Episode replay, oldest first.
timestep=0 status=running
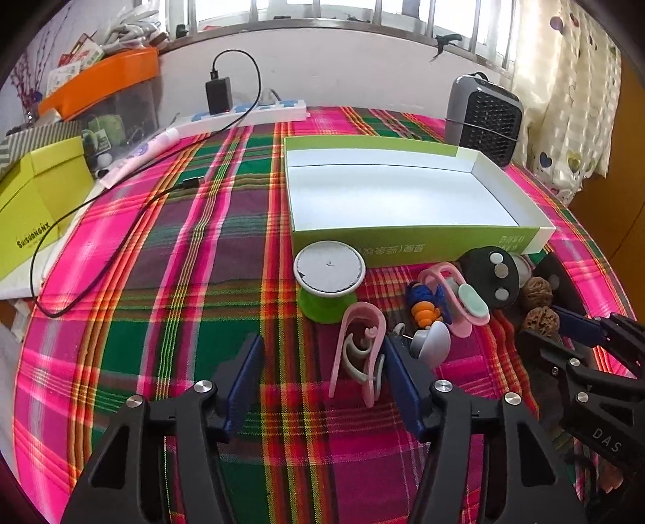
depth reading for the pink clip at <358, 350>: 0.11 meters
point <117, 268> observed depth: 0.15 meters
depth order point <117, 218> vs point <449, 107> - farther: Point <449, 107>
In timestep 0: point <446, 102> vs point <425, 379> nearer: Point <425, 379>
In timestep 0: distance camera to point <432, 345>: 0.11 meters
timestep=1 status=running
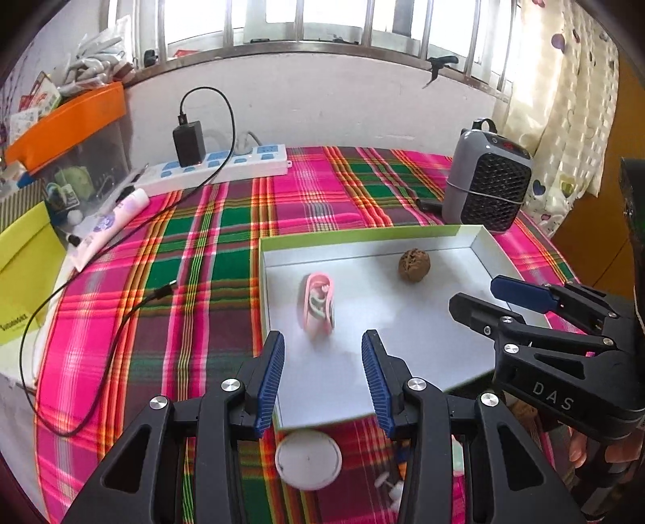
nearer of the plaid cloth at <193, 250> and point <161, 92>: The plaid cloth at <193, 250>
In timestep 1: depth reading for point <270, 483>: 0.11 meters
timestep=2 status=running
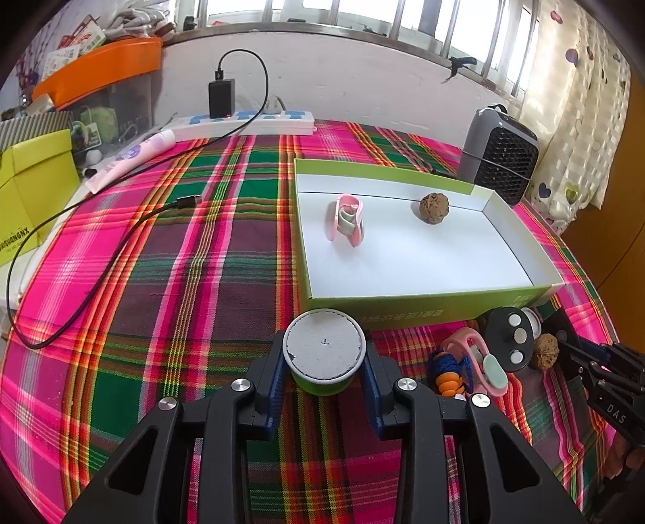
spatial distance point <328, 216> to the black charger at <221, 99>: 0.29 meters
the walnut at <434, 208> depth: 0.20 meters
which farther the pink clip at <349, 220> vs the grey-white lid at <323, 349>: The pink clip
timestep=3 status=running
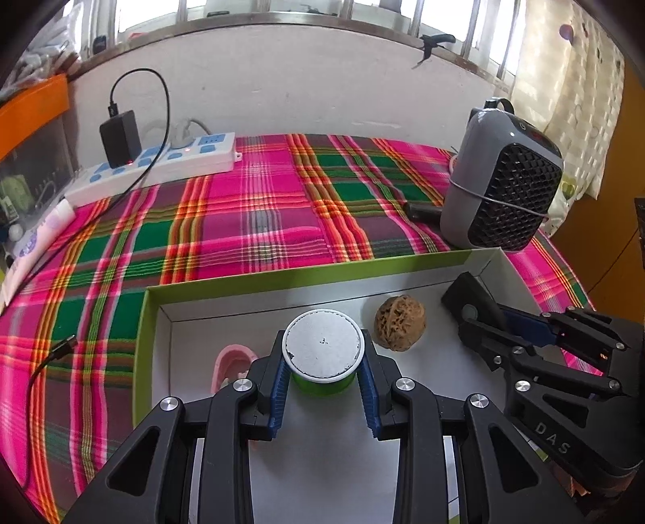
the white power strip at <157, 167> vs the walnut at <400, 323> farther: The white power strip
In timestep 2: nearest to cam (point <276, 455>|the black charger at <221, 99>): Point <276, 455>
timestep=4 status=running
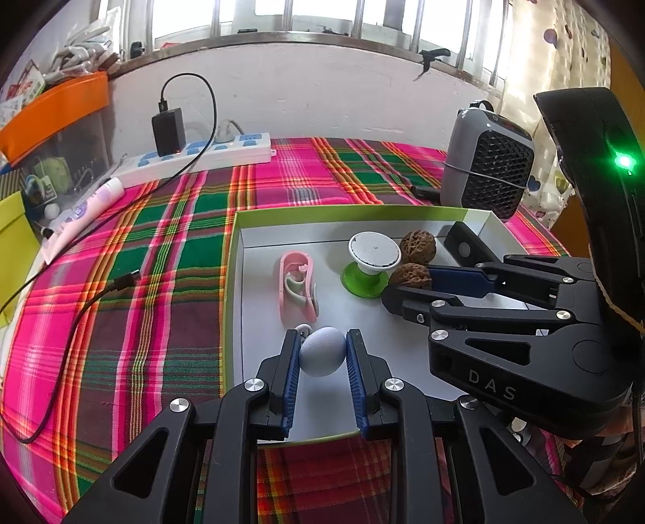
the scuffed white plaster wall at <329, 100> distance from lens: 0.42 meters
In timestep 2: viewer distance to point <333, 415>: 0.11 meters
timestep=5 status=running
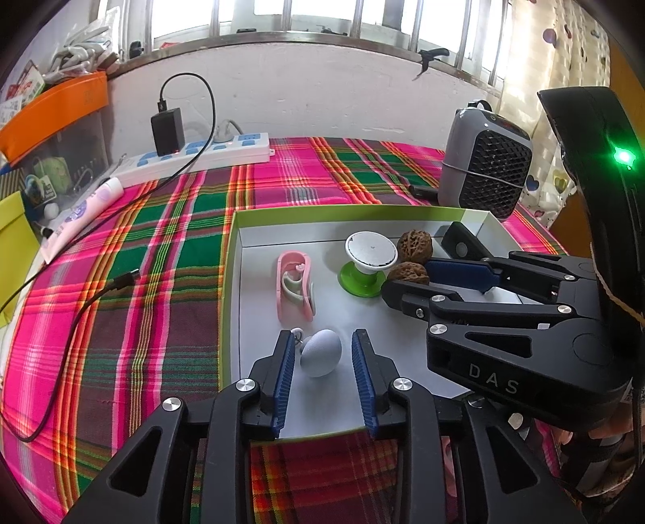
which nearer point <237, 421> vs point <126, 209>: Point <237, 421>
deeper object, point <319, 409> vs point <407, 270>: Point <407, 270>
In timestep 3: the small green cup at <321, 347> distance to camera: 0.10 meters
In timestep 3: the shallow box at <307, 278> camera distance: 0.13 meters
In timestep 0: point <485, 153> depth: 0.25 meters
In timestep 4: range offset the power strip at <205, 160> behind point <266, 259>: 0.10 meters
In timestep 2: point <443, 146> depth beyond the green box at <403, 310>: 0.33 meters
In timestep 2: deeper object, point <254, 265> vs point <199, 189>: Point <199, 189>
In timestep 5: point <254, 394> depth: 0.07 meters
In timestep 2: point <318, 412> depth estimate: 0.11 meters
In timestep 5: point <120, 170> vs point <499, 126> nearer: Point <499, 126>
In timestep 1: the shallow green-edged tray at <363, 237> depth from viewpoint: 0.22 meters
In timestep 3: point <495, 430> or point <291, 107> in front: Point <495, 430>
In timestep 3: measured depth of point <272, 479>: 0.09 meters
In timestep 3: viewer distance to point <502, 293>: 0.16 meters
